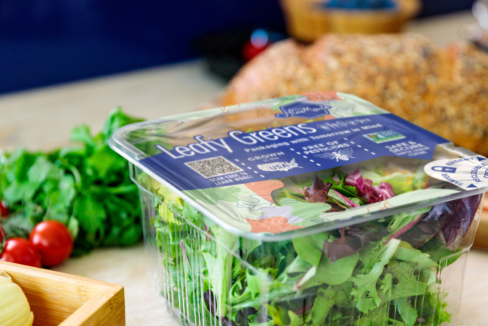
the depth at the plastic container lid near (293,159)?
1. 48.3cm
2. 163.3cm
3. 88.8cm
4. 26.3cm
1.
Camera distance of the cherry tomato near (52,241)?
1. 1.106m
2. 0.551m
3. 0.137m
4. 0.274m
2.
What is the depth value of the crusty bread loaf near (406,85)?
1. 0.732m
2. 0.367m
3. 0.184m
1.
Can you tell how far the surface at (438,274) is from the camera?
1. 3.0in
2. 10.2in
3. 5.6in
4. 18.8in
4.
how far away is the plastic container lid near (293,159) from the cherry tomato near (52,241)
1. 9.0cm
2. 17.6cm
2.
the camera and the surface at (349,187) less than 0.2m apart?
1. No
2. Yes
1.
